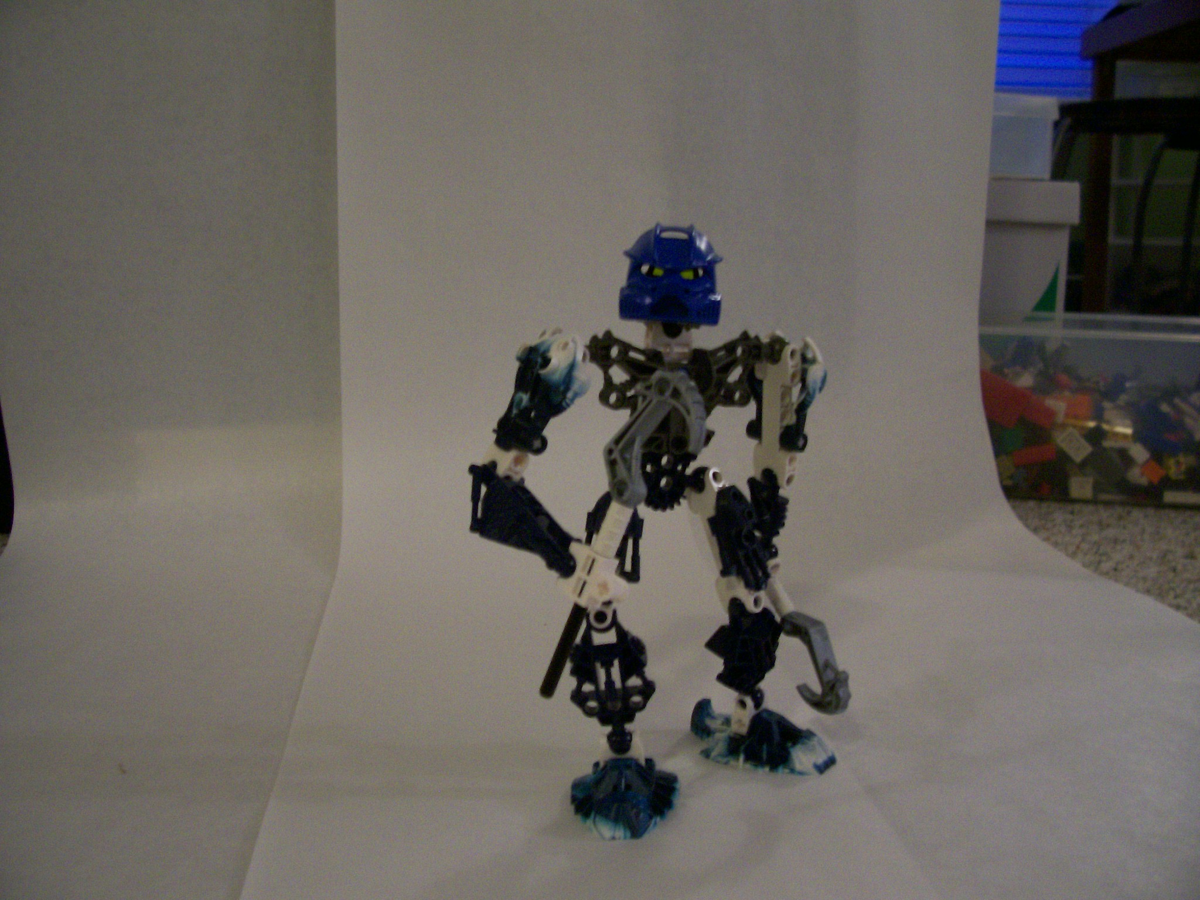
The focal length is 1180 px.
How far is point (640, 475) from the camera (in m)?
0.361
